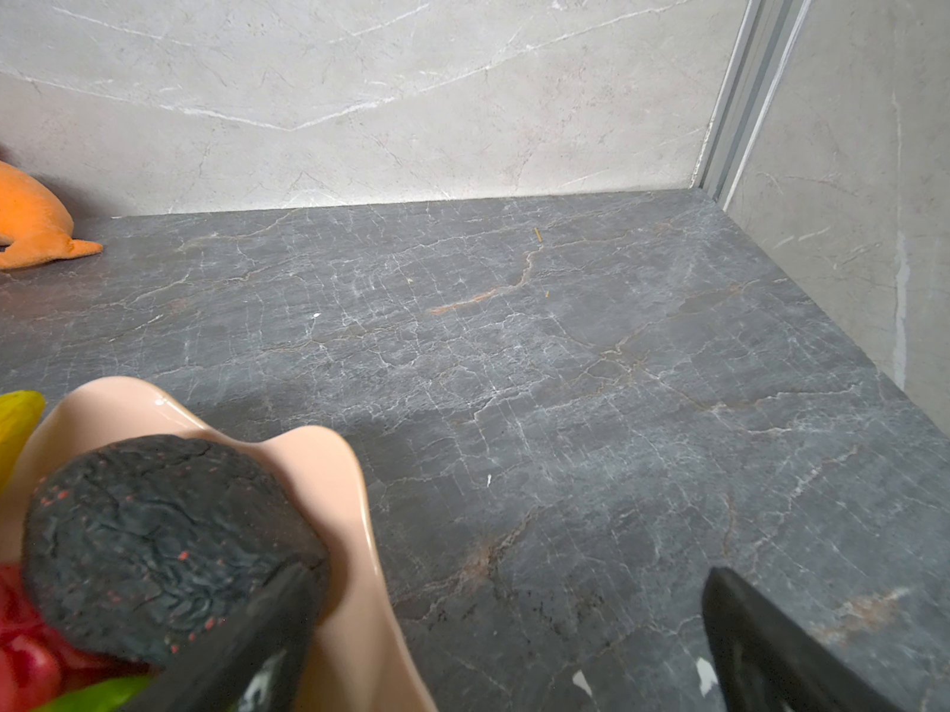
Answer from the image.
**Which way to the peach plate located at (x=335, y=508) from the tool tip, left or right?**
Hmm, left.

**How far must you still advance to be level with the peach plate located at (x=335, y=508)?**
About 3.2 centimeters.

